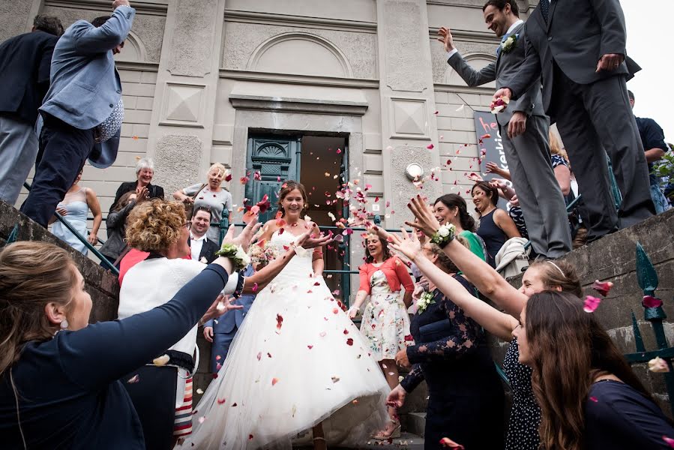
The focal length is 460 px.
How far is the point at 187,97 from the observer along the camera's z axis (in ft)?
26.5

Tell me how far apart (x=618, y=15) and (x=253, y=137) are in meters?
6.29

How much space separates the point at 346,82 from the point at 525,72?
5412 mm

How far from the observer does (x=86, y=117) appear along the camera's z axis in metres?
3.13

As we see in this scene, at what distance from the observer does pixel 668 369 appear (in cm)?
167

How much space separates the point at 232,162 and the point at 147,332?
6.93m

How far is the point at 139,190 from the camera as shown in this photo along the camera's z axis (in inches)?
180

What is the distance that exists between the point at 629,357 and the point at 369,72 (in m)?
7.87

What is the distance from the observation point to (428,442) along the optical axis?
2.51 m

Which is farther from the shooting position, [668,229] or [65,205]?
[65,205]

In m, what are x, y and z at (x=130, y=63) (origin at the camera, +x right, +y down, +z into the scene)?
(-3.68, -2.88, 8.30)

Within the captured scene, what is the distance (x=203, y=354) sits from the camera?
4309 millimetres

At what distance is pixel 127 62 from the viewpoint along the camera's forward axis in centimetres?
828

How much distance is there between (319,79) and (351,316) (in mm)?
5539

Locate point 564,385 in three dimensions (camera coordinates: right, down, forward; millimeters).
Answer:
(728, 511, 1483)

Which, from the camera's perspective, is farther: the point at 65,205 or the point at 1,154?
the point at 65,205

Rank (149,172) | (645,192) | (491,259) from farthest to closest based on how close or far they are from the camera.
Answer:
(149,172) → (491,259) → (645,192)

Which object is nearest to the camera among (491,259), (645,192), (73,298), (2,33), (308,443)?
(73,298)

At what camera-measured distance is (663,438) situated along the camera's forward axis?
4.09 ft

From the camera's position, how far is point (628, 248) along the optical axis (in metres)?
2.43

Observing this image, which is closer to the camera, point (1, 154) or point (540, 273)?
point (540, 273)

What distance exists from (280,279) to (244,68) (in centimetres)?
568

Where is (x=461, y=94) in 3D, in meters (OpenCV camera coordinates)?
(2.41, -2.52, 9.01)
